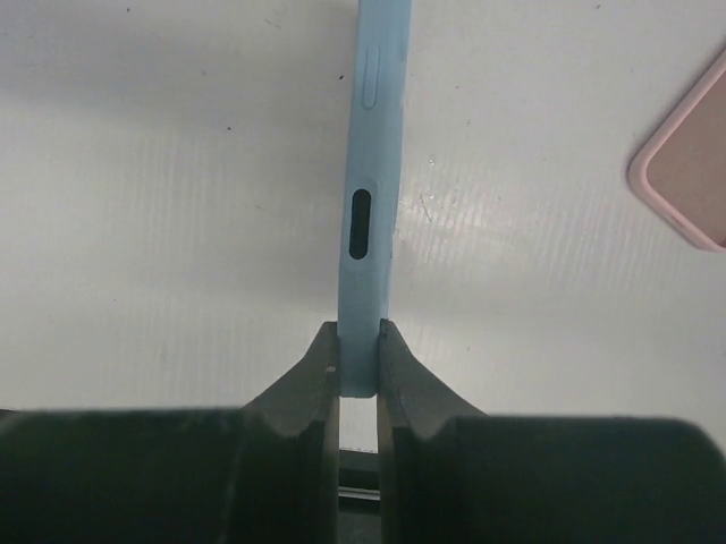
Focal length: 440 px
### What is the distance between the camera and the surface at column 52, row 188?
9.0 inches.

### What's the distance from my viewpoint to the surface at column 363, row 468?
10.4 inches.

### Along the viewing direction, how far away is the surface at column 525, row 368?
10.1 inches.

